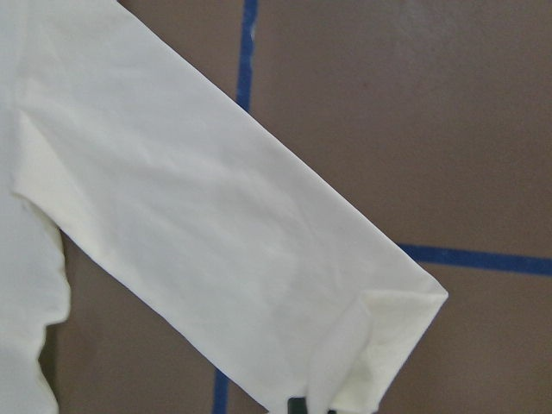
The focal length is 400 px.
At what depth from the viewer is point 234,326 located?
10.50 inches

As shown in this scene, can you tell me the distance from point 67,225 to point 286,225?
16.2cm

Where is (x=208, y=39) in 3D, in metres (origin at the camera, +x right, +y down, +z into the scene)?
(-0.048, -0.116, 0.277)

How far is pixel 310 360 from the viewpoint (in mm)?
247

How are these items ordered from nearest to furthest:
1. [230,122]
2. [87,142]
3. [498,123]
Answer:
[498,123] → [230,122] → [87,142]

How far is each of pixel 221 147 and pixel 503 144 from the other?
17.6 centimetres

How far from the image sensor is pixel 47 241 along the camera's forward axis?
29.7 cm

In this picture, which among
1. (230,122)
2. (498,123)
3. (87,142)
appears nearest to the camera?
(498,123)

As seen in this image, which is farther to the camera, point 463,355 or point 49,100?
point 49,100

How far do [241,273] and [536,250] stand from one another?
17.9 centimetres

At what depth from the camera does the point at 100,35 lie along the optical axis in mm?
295

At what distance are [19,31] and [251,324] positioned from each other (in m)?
0.288

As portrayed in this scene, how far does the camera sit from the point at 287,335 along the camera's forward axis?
259mm

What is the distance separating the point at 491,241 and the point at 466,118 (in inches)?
2.97

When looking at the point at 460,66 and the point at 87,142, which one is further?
the point at 87,142

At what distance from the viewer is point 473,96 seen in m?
0.240

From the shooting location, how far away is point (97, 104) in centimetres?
29.4

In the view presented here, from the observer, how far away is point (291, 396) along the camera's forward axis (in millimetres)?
255

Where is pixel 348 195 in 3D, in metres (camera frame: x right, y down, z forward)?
(0.046, -0.007, 0.254)

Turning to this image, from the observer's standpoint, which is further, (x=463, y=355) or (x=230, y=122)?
(x=230, y=122)

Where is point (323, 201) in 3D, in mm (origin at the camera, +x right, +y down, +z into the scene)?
(30, -3, 257)

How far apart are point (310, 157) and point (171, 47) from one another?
0.128m

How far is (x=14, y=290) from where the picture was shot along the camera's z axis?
0.299 metres
